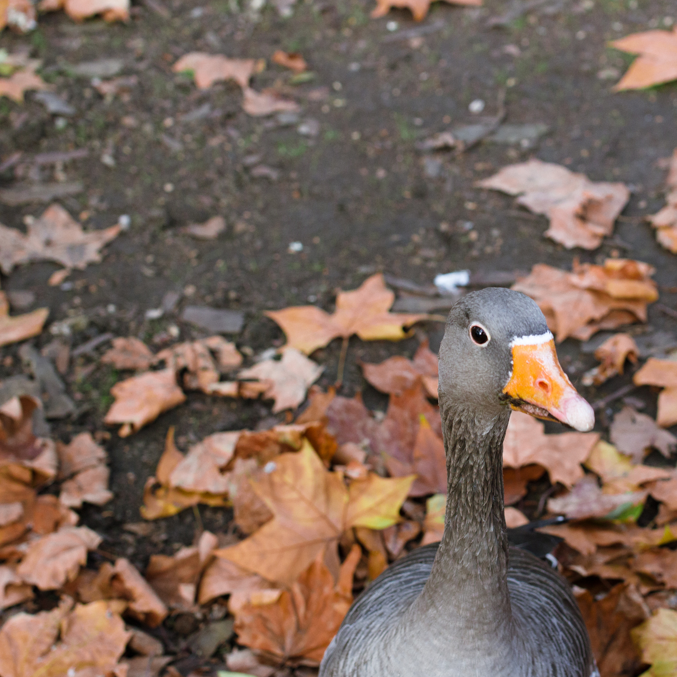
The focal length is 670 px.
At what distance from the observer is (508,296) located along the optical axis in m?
1.37

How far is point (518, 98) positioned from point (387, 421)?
2646 millimetres

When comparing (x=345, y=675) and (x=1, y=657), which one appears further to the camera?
(x=1, y=657)

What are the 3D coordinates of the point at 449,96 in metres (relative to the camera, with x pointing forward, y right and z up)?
(4.40, 0.73, 1.58)

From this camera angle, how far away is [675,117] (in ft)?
13.0

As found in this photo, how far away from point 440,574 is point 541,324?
661 millimetres

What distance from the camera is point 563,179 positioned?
372cm

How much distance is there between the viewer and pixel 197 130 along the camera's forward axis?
170 inches

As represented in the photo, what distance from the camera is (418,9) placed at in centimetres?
482

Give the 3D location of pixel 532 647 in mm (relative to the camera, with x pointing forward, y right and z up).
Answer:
(1656, 477, -762)

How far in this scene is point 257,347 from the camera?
3.23 meters

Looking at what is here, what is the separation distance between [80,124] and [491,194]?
2.64 metres

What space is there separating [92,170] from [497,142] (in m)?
2.48

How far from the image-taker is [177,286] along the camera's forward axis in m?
3.52

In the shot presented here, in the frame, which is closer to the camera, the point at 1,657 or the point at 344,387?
the point at 1,657

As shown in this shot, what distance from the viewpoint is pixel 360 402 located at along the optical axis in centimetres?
286

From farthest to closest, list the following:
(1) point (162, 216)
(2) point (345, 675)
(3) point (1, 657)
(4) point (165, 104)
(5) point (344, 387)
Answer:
(4) point (165, 104) → (1) point (162, 216) → (5) point (344, 387) → (3) point (1, 657) → (2) point (345, 675)

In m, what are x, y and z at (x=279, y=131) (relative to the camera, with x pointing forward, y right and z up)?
(4.30, -0.38, 1.33)

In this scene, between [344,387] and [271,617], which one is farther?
[344,387]

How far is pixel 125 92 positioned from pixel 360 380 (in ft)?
9.18

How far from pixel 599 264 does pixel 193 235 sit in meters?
2.17

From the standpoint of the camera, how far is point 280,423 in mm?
2930

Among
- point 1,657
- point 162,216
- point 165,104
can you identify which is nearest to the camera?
point 1,657
